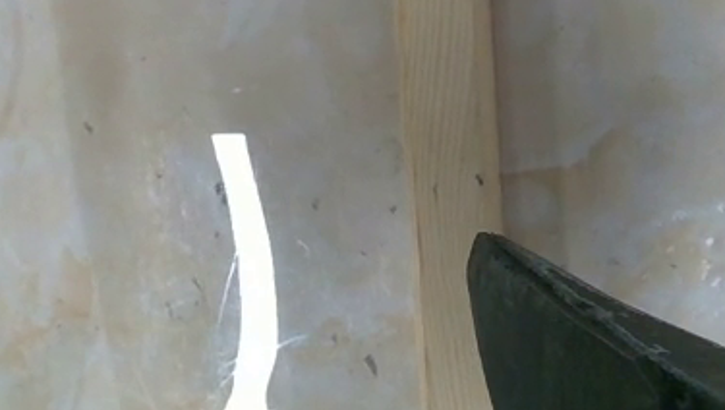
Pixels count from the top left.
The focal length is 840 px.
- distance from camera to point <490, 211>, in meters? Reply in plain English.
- From where the picture was taken, point <490, 211> is about 0.194 meters away.
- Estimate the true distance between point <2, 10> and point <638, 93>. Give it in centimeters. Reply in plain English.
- The 3D distance between point <2, 10> and point <638, 93> comes to 16.8 centimeters.
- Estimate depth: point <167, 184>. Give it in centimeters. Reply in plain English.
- Point <167, 184> sits 21.8 centimeters from the camera.
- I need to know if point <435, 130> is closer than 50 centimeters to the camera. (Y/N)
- Y
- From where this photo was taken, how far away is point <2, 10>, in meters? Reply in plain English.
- In this image, the depth of point <2, 10> is roughly 0.225 meters.
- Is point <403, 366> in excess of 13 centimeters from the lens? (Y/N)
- Y
